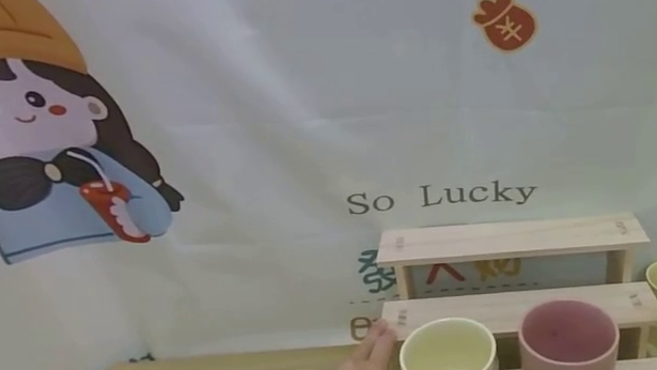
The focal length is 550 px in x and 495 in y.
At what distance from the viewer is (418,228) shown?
638 millimetres

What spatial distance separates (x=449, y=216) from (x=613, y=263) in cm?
22.4

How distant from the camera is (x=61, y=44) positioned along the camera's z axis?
581 millimetres

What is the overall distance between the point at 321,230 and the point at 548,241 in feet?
0.847

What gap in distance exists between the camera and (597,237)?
1.836 ft

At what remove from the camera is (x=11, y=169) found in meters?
0.673

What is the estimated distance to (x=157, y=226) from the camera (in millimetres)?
674

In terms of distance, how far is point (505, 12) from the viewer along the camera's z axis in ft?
1.595

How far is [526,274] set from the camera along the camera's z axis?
653mm

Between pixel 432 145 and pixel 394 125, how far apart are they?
4.8cm

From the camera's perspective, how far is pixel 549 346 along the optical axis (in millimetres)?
502

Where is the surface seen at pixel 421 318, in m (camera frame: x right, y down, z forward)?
(0.098, 0.160, 0.591)

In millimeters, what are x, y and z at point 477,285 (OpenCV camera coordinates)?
(181, 139, 665)

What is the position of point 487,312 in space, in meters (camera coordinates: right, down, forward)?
(0.180, 0.165, 0.619)

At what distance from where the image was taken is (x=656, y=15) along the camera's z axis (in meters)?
0.454
